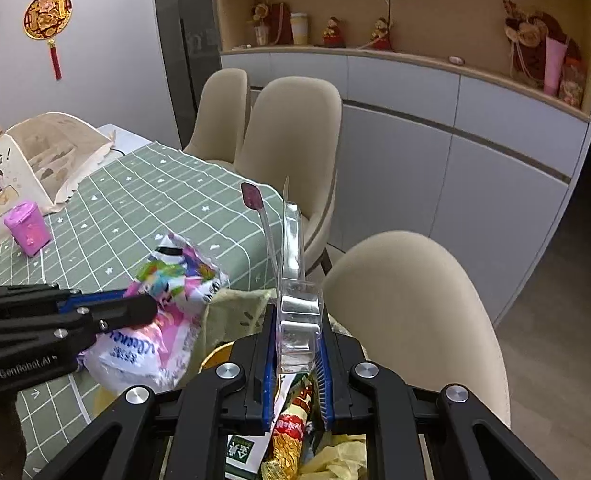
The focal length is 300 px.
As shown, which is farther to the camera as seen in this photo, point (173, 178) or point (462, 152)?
point (462, 152)

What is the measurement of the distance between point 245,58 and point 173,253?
143.5cm

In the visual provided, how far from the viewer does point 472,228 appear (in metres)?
0.911

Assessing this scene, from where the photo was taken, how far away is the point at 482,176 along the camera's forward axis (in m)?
0.794

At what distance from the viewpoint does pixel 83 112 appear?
1.602m

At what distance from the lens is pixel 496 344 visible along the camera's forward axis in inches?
6.46

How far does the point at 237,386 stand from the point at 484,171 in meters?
0.971

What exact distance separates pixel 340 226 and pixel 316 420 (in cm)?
117.2

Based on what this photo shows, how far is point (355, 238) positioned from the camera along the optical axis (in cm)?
138.0

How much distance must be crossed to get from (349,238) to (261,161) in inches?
24.10

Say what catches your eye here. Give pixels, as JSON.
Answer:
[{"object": "clear plastic blister pack", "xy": [295, 282]}]

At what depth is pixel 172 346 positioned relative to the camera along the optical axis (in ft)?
0.510

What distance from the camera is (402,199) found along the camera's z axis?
107.9 cm

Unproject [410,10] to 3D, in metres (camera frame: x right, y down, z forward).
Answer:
(0.462, -0.916, 0.851)

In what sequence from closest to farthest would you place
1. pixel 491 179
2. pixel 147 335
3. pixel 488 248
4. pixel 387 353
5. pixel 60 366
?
pixel 60 366 → pixel 147 335 → pixel 387 353 → pixel 491 179 → pixel 488 248

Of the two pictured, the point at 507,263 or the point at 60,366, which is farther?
the point at 507,263

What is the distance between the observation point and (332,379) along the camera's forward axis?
0.253ft

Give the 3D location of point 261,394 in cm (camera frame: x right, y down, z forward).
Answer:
(-0.9, 4.1, 7.1)
